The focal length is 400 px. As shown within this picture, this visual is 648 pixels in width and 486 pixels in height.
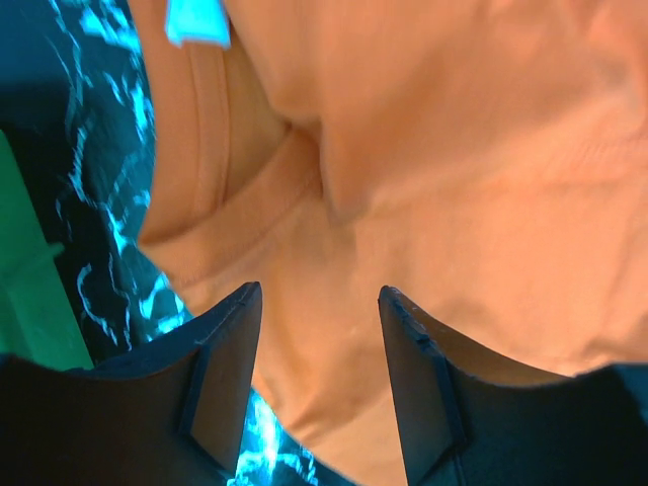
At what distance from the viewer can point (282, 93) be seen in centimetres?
14.7

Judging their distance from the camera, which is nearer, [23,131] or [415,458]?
[415,458]

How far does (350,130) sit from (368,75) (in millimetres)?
22

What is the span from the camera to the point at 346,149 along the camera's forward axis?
0.519 feet

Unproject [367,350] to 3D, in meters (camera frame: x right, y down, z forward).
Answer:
(0.021, 0.052, 0.199)

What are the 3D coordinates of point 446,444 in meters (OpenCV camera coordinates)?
(0.022, 0.036, 0.072)

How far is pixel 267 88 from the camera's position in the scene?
14.6cm

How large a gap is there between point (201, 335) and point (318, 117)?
97 mm

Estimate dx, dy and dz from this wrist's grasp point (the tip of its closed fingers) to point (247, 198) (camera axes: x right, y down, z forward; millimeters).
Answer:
(-30, -39, 11)

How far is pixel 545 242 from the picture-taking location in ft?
0.625

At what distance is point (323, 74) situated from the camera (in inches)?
5.92

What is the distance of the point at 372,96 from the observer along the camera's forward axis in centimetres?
15.5

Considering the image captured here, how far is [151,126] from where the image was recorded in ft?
0.501

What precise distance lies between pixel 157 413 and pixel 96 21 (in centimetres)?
14.2

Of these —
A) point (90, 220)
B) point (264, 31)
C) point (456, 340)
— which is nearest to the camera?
point (456, 340)

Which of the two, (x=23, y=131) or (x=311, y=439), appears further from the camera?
(x=311, y=439)

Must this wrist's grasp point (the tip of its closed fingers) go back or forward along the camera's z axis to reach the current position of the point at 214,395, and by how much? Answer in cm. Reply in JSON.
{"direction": "back", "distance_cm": 6.0}

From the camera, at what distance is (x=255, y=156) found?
159mm

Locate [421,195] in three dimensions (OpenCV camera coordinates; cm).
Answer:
(4.2, -2.2, 17.3)

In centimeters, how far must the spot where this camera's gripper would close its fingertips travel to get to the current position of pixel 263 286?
3.7

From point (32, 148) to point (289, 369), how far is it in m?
0.143

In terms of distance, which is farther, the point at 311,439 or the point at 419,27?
the point at 311,439

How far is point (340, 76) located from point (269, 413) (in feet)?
0.564

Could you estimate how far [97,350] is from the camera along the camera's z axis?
0.613 ft

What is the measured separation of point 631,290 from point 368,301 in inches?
5.68

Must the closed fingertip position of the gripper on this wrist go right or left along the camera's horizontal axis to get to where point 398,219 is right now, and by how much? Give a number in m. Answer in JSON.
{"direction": "right", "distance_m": 0.034}

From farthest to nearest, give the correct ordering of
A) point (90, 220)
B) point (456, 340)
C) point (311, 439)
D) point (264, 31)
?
point (311, 439), point (90, 220), point (264, 31), point (456, 340)
